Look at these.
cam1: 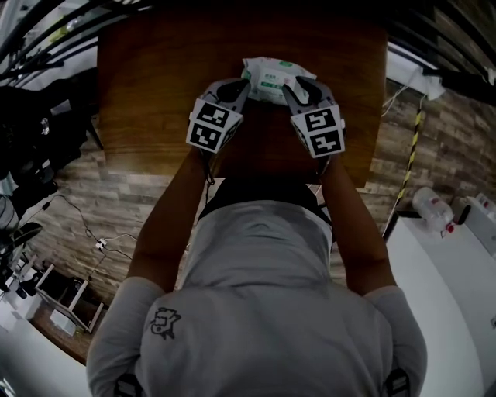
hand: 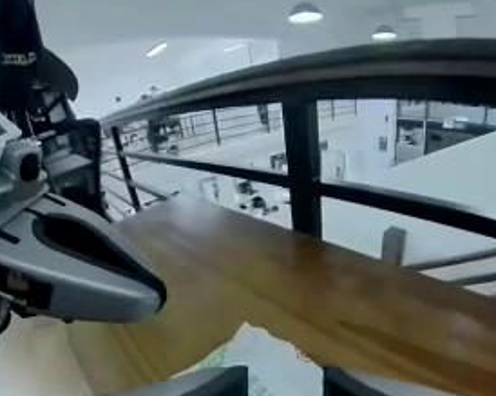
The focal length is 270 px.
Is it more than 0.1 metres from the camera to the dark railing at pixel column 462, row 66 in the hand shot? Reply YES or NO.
YES.
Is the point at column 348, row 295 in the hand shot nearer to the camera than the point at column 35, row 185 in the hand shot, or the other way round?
point at column 35, row 185 in the hand shot
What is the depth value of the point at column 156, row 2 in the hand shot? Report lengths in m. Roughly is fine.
3.57
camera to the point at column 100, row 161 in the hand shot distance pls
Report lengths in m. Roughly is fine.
1.16
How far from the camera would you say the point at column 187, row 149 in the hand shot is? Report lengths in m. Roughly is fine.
5.02
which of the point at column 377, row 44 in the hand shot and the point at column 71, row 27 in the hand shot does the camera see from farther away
point at column 71, row 27 in the hand shot
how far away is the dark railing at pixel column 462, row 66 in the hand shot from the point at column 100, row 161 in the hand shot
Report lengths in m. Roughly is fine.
1.27
